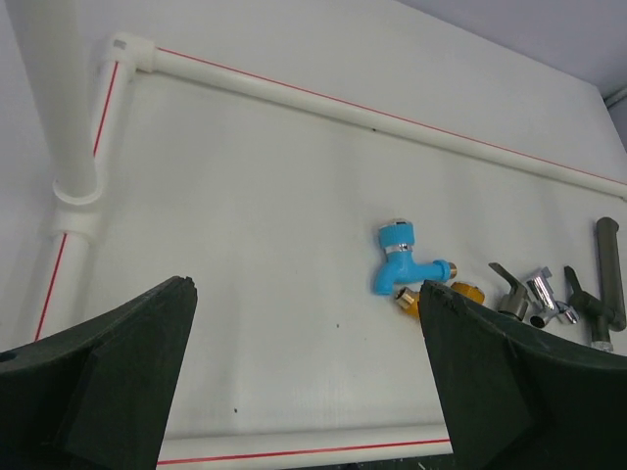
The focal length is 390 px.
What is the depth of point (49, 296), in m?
0.29
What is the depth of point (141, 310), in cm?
10.6
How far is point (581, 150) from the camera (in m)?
0.72
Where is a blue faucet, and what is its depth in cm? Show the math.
Position in the image: (397, 240)
Endpoints: (401, 219), (416, 282)
Span in the image = √((416 − 401)² + (282 − 219)²) = 65 px
True span ≈ 7.1 cm
Depth = focal length × true span ÷ span in the image = 390 × 7.1 ÷ 65 = 42.6 cm
